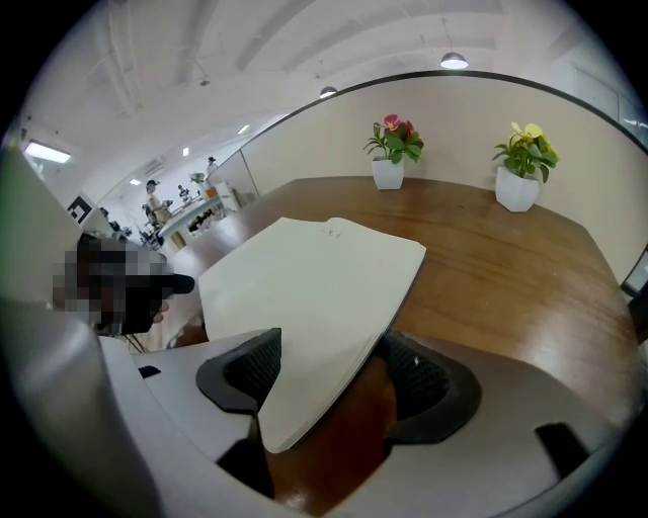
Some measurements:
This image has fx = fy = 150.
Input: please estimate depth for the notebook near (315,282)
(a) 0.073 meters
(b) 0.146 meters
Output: (b) 0.146 meters
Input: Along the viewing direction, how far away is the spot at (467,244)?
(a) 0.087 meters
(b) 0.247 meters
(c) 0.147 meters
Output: (c) 0.147 meters
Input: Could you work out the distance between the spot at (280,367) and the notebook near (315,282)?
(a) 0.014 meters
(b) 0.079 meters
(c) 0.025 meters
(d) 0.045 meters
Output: (b) 0.079 meters
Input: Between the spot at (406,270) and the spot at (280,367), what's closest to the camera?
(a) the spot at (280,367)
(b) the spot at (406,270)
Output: (a) the spot at (280,367)
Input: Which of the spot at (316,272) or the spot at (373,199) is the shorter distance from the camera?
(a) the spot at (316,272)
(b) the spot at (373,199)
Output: (a) the spot at (316,272)
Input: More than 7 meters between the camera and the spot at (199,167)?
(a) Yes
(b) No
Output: (b) No
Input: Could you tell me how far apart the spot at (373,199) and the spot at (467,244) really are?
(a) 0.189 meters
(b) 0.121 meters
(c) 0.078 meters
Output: (a) 0.189 meters
